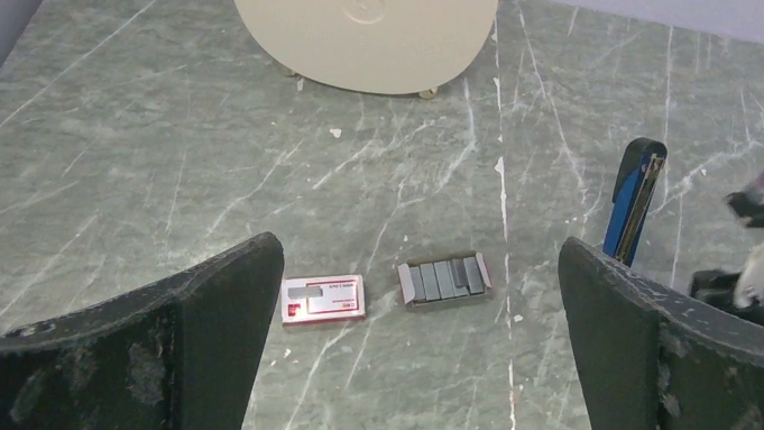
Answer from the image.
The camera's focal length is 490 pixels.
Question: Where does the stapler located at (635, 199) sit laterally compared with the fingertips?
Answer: right by 174mm

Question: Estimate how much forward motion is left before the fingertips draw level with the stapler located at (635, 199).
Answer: 176mm

